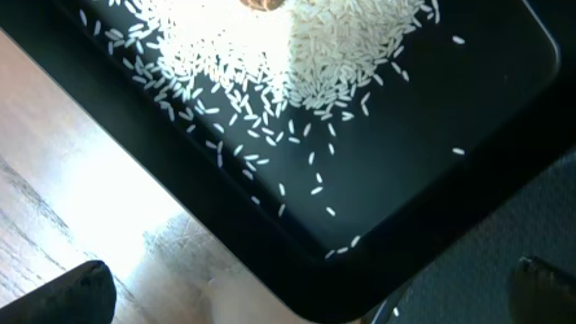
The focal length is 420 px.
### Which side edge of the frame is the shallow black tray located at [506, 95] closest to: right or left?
right

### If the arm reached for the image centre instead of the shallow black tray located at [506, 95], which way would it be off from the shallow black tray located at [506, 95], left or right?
left

